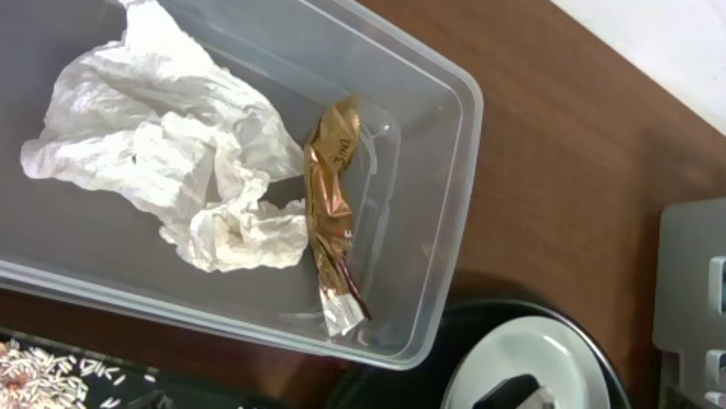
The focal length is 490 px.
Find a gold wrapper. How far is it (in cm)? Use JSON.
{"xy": [331, 147], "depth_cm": 32.8}
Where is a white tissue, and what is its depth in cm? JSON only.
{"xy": [159, 126], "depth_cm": 26.2}
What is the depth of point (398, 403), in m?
0.369
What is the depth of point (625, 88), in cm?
57.1
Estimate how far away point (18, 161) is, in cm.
26.5
